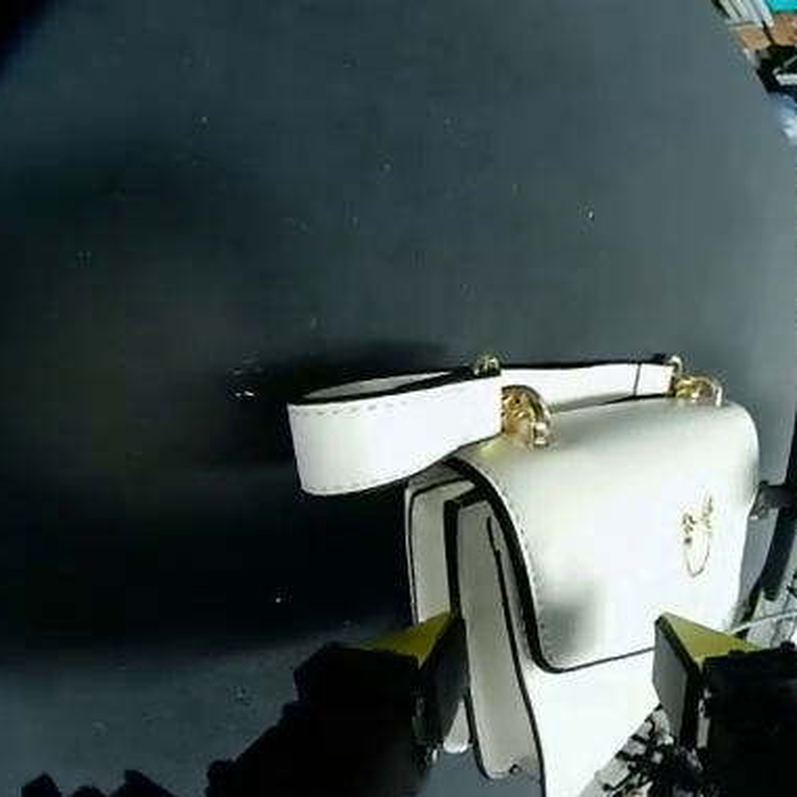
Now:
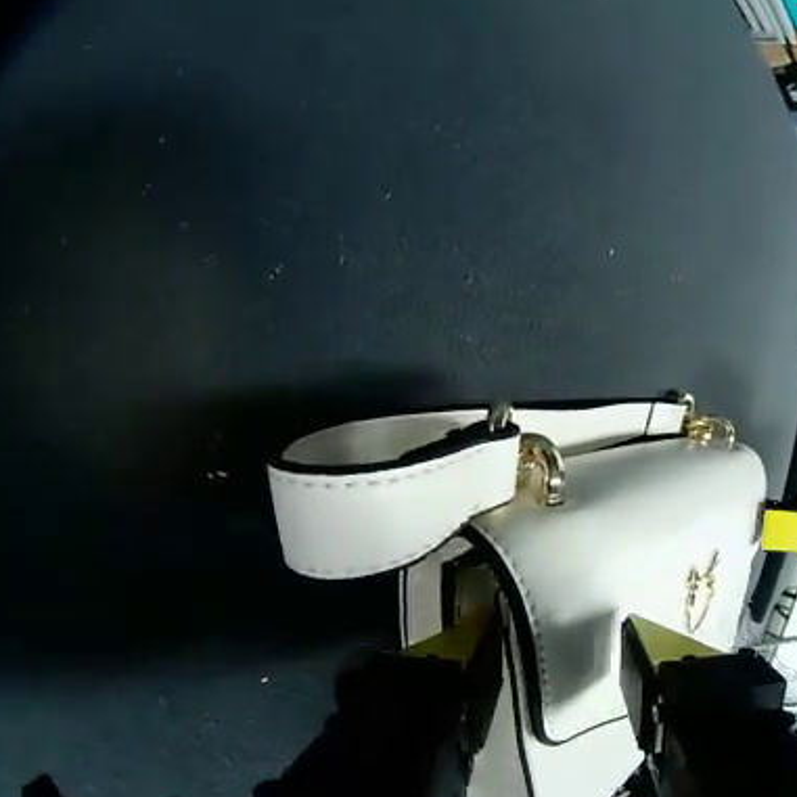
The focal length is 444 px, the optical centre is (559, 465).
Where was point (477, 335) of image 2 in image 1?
[469, 306]
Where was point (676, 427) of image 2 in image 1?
[664, 387]
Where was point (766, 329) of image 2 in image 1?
[759, 304]
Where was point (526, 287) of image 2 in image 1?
[513, 262]
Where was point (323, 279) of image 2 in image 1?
[325, 257]
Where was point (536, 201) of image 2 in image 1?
[518, 183]
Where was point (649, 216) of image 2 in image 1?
[629, 194]
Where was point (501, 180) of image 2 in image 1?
[483, 166]
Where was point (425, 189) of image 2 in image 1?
[414, 175]
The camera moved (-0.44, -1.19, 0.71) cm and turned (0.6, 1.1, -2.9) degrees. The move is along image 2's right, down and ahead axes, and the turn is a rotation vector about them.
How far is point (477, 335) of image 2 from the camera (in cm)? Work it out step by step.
Match in image 1: (469, 306)
Lens distortion: too large to triangulate
Depth ≈ 11.9 cm
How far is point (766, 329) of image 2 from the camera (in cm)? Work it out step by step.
Match in image 1: (759, 304)
Lens distortion: too large to triangulate
Depth ≈ 36.2 cm
